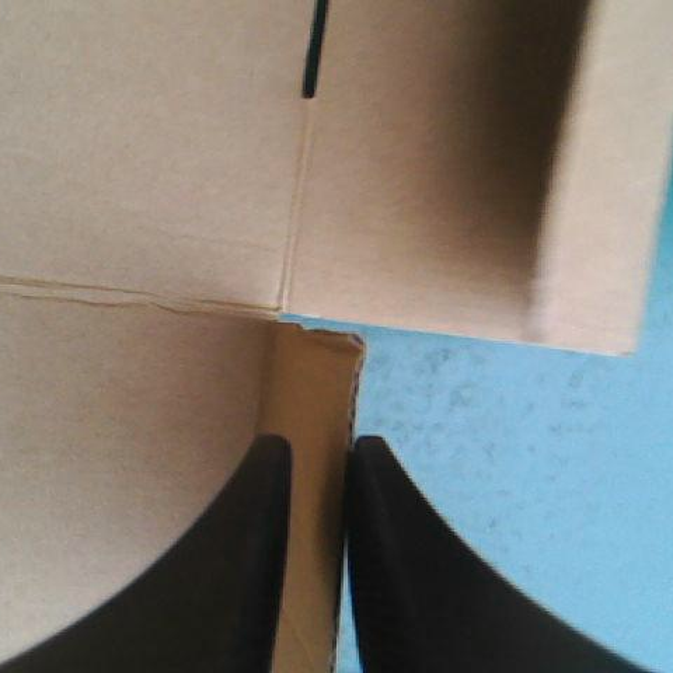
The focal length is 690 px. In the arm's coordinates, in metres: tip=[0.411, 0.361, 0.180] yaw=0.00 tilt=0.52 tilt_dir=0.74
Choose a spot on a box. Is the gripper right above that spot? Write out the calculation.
Box: pixel (110, 188)
Going straight down, the gripper lands at: (209, 412)
Gap right in the image ≈ -0.027 m
Gap up in the image ≈ 0.060 m
Image right, in the arm's axes = (cos(yaw), sin(yaw)) = (cos(0.00), sin(0.00)) = (1.000, 0.000)
Image up, in the arm's axes = (-sin(yaw), cos(yaw)) = (0.000, 1.000)
Move = gap right * image right + gap up * image up = -0.027 * (1.000, 0.000) + 0.060 * (0.000, 1.000) = (-0.027, 0.060) m
Target = tip + move = (0.411, 0.361) + (-0.027, 0.060) = (0.384, 0.421) m
Distance to move = sqrt((-0.027)^2 + 0.060^2) = 0.066 m
Lined up (within 0.02 m)? 0.066 >= 0.02, so no
